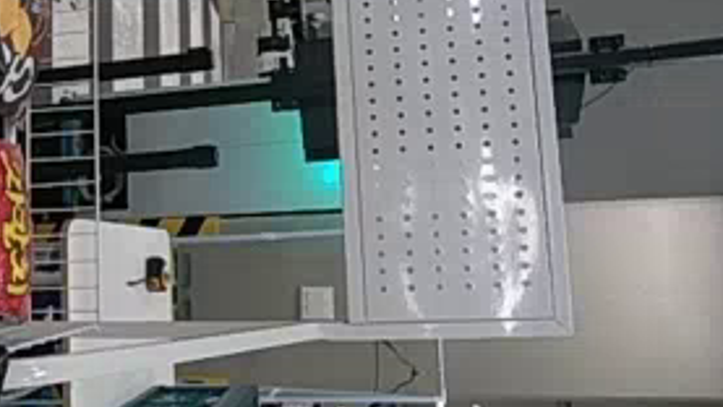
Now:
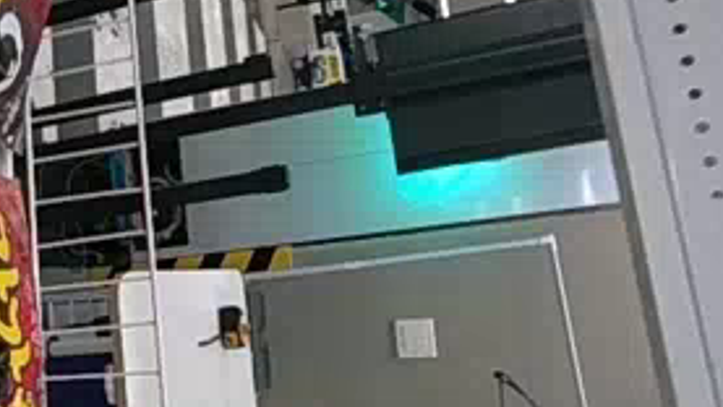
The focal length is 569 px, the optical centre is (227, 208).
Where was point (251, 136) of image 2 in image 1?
[187, 119]
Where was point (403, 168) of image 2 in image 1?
[310, 157]
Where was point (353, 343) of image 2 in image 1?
[264, 303]
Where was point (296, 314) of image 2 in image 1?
[218, 276]
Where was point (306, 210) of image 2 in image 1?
[231, 186]
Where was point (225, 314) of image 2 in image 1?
[152, 263]
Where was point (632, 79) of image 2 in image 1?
[348, 123]
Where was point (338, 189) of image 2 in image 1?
[263, 170]
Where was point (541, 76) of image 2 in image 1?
hidden
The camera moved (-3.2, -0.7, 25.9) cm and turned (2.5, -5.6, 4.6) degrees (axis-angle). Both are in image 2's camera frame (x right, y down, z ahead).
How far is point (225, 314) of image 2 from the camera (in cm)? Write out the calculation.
Match in image 1: (152, 263)
Lens distortion: small
Corrected for the turn = (152, 263) rotated by (-2.5, 5.6, -4.6) degrees = (213, 291)
Disparity in y = 291 - 314 = -23 px
Pixels from centre = 291 - 208 = 83 px
Depth = (focal length * move down - pixels from centre * move ahead) / disparity = (569 * (-0.7) - 83 * 25.9) / (-23) = (-398.3 - 2149.7) / (-23) = -2548 / (-23) = 110.8 cm
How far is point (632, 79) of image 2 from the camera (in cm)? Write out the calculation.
Match in image 1: (348, 123)
Lens distortion: small
Corrected for the turn = (348, 123) rotated by (-2.5, 5.6, -4.6) degrees = (400, 135)
Disparity in x = 400 - 632 = -232 px
Pixels from centre = 400 - 227 = 173 px
Depth = (focal length * move right - pixels from centre * move ahead) / disparity = (569 * (-3.2) - 173 * 25.9) / (-232) = (-1820.8 - 4480.7) / (-232) = -6301.5 / (-232) = 27.2 cm
